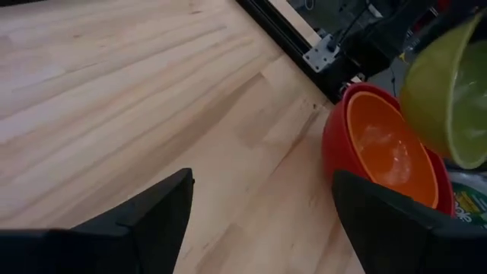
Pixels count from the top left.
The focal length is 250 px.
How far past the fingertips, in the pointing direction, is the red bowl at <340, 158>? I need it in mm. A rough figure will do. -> Roughly 232 mm.
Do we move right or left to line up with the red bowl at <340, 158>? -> I'm going with right.
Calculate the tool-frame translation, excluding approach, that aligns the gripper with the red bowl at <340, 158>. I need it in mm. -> It's 128 mm to the right and 94 mm down.
